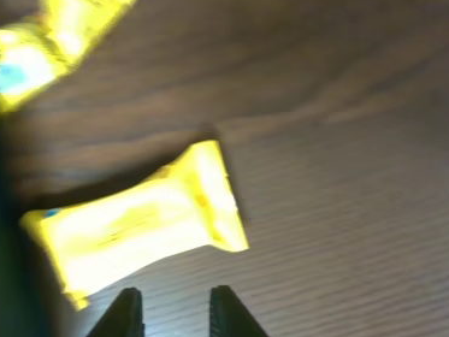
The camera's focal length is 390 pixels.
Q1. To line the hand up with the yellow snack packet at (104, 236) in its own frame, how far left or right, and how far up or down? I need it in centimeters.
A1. 3.8 left, then 5.1 down

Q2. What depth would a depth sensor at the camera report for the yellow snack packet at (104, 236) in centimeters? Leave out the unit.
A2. 21.6

